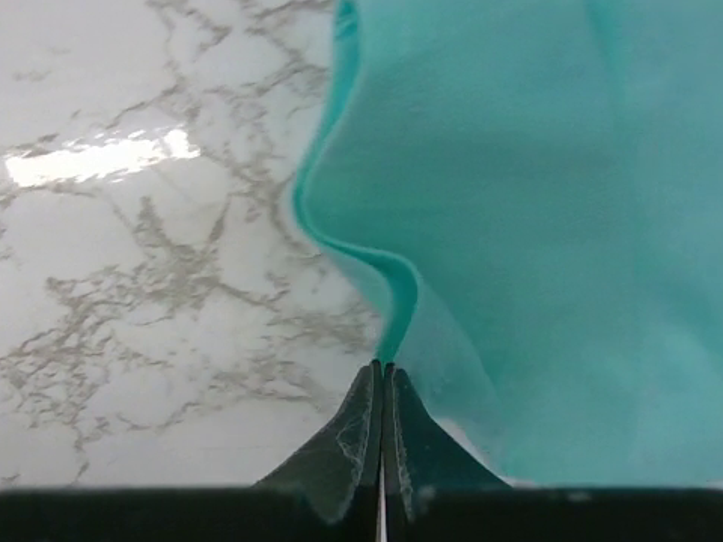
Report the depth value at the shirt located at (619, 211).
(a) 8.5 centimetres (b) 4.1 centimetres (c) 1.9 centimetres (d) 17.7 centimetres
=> d
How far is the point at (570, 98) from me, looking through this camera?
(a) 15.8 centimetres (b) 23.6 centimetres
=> a
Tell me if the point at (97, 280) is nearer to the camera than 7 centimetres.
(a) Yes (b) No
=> b
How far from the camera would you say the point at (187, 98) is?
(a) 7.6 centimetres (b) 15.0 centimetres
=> b
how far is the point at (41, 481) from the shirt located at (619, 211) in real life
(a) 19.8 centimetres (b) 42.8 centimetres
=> a
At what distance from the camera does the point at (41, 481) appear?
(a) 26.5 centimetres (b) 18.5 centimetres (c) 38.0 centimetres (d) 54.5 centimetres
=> b
